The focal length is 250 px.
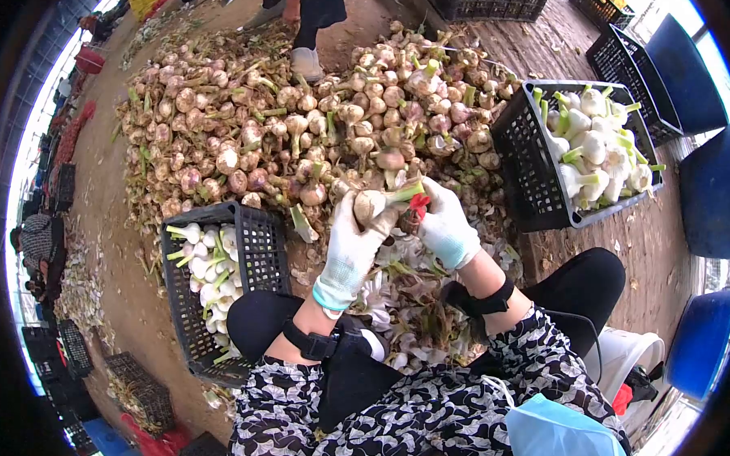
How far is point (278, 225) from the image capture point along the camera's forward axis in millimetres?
671

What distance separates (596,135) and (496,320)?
1.207 feet

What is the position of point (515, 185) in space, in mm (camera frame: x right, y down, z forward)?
(373, -103, 532)

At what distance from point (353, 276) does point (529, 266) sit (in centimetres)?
53.2

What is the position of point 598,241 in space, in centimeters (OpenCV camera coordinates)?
(67.2, 5.1, 48.3)

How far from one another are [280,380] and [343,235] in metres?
0.199

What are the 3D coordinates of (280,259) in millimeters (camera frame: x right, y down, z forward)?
(-233, 88, 661)

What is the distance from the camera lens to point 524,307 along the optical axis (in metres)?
0.258

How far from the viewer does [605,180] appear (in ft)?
0.914

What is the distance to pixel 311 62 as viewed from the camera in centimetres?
63.0

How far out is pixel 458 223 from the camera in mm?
275

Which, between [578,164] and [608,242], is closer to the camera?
[578,164]

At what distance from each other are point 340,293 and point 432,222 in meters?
0.132

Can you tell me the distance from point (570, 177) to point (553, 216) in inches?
3.63

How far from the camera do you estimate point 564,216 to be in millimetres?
343

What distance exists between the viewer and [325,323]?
0.910 feet

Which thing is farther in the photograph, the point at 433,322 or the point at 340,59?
the point at 340,59

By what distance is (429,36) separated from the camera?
0.670 m

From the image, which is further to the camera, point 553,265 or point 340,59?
point 340,59

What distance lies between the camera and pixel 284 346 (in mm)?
273

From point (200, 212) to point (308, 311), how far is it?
424 millimetres

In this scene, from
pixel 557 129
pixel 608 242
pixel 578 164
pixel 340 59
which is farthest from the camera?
pixel 340 59

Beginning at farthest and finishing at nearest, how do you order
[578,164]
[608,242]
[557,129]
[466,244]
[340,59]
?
[340,59], [608,242], [557,129], [578,164], [466,244]
